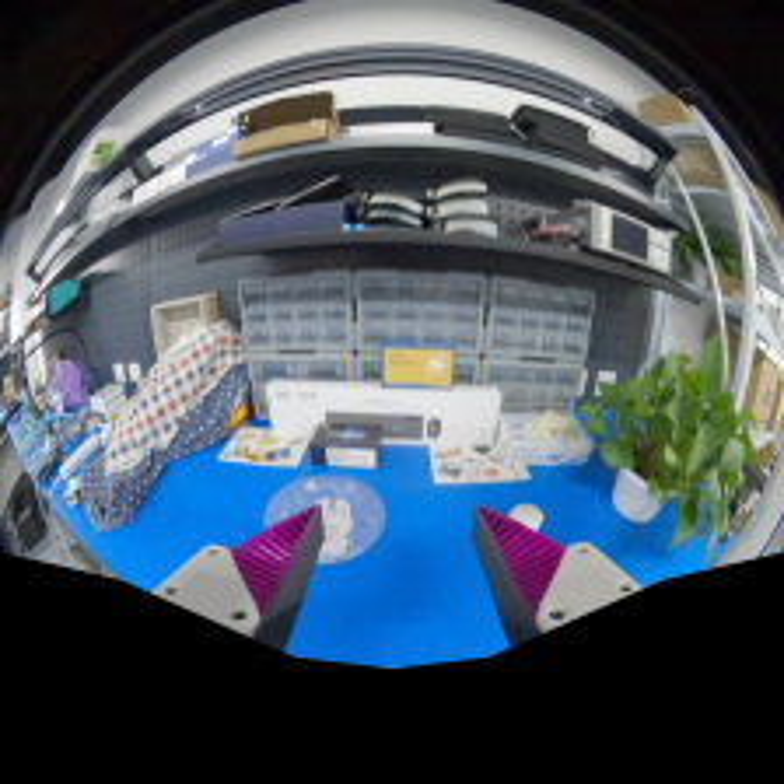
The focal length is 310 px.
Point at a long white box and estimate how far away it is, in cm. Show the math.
Pixel: (460, 414)
Endpoints: (270, 408), (497, 416)
Size in pixels = √((497 - 270)² + (416 - 408)²) = 227 px
Real size ≈ 52.6 cm
Depth = focal length × real size / size in pixels = 310 × 52.6 / 227 = 71.8 cm
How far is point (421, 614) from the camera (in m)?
0.32
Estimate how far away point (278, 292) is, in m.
0.64
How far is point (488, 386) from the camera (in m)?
0.70
